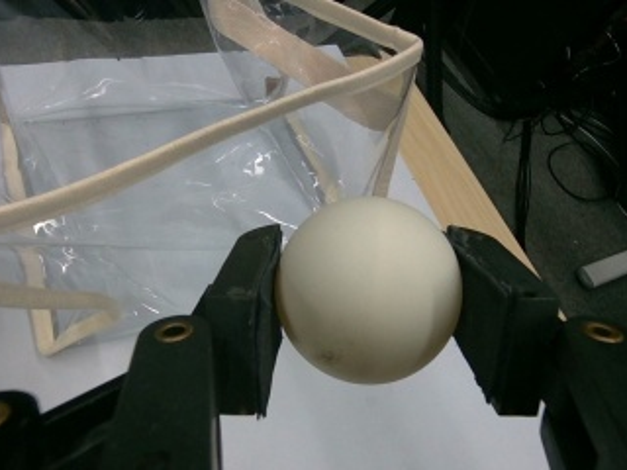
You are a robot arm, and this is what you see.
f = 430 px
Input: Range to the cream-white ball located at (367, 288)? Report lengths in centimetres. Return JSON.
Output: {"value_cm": 7.8}
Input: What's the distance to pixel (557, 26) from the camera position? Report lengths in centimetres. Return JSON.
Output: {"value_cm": 119.7}
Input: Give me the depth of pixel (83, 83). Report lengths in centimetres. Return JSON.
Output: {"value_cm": 39.4}
